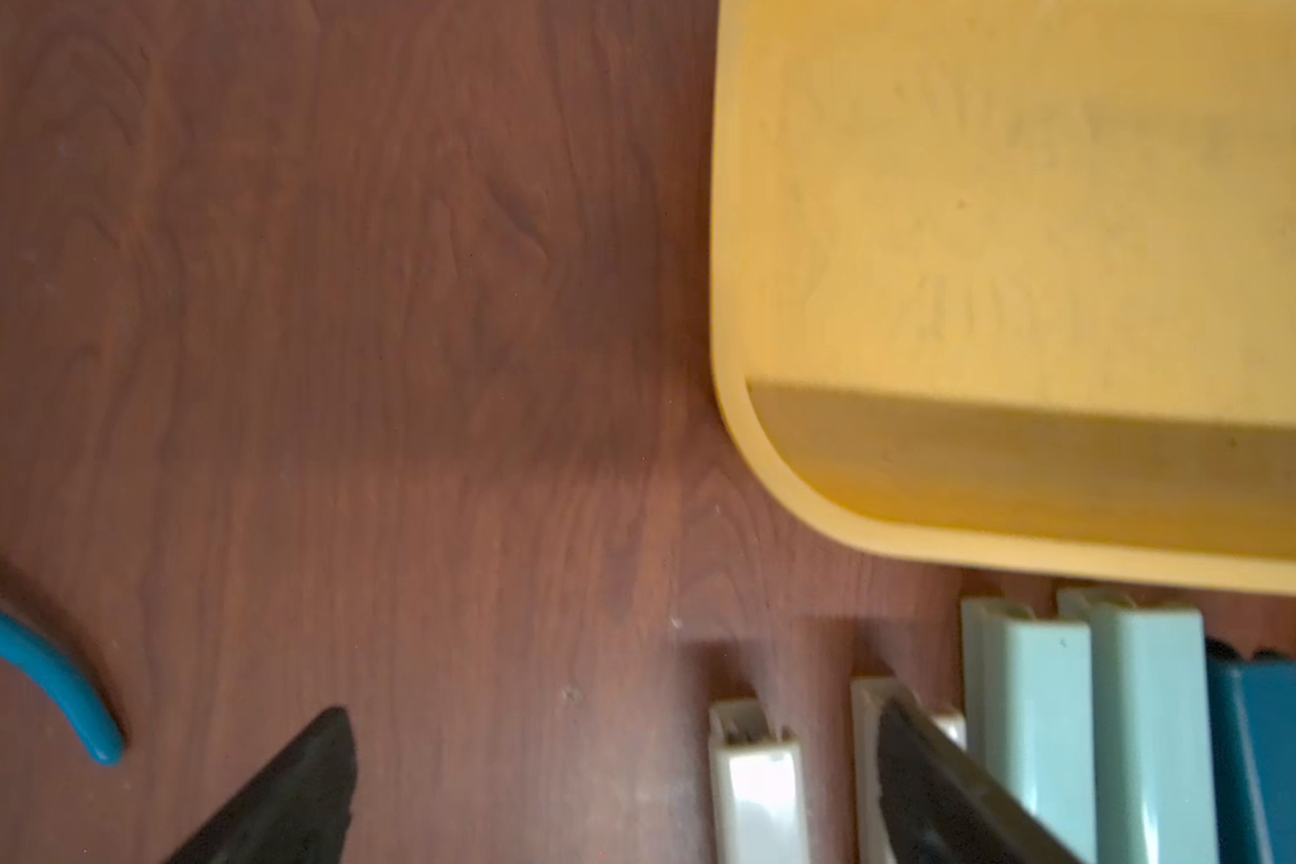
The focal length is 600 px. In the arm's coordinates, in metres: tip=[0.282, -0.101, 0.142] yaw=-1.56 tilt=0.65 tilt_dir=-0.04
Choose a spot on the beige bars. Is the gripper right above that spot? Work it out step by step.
Beige bars: at (757, 769)
Where the gripper would land: (613, 585)
Error right in the picture ~ 0.042 m
Error up in the picture ~ -0.043 m
Picture right, in the arm's axes = (cos(yaw), sin(yaw)) = (cos(-1.56), sin(-1.56)) = (0.011, -1.000)
Picture up, in the arm's axes = (-sin(yaw), cos(yaw)) = (1.000, 0.011)
Move = error right * picture right + error up * picture up = 0.042 * (0.011, -1.000) + (-0.043) * (1.000, 0.011) = (-0.043, -0.042) m
Target = tip + move = (0.282, -0.101) + (-0.043, -0.042) = (0.239, -0.143) m
Distance to move = sqrt((-0.043)**2 + (-0.042)**2) = 0.060 m
Lined up (within 0.02 m)? 0.060 >= 0.02, so no
